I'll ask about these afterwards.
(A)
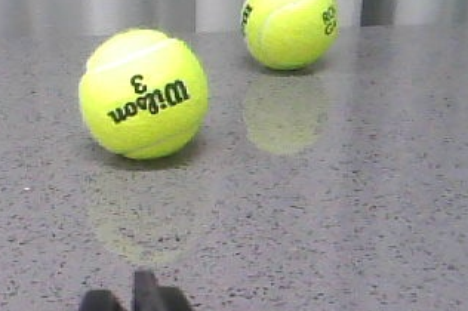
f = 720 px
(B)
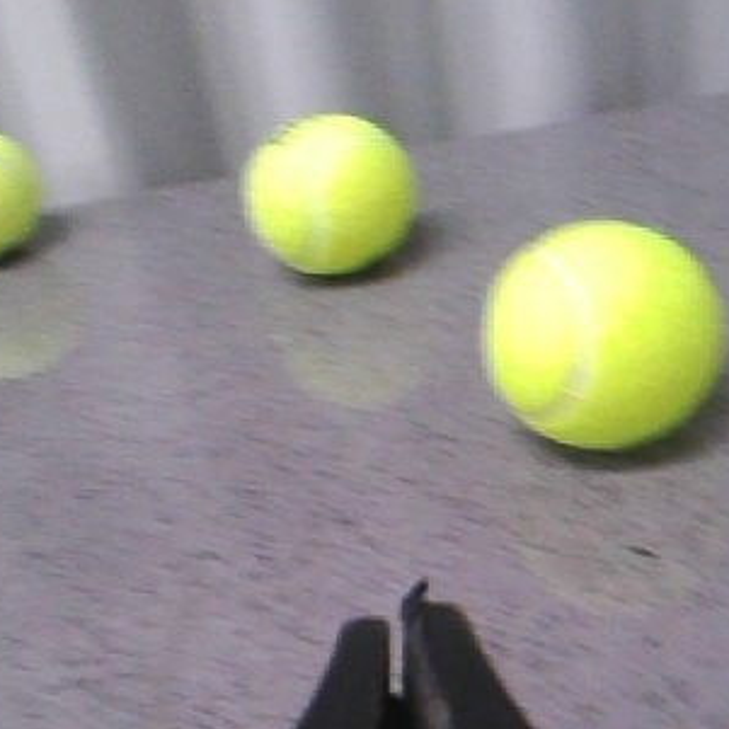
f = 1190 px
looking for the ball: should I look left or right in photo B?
right
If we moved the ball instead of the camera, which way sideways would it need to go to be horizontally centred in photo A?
right
